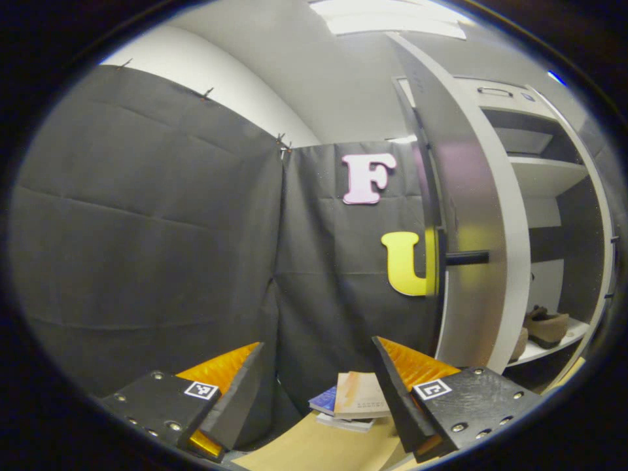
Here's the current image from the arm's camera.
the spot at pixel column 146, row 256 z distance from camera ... 491 mm
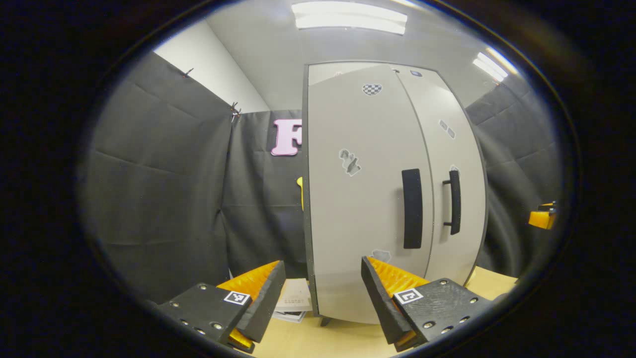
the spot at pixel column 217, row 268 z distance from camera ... 722 mm
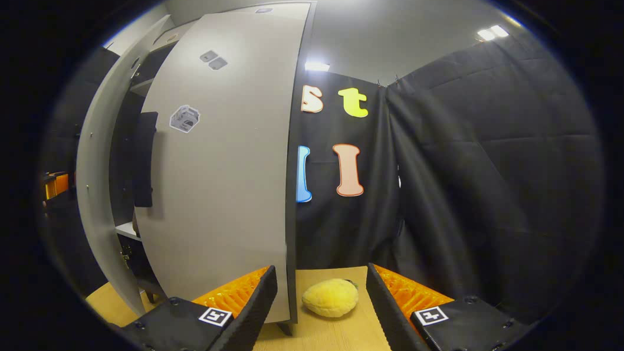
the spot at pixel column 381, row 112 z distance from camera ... 1121 mm
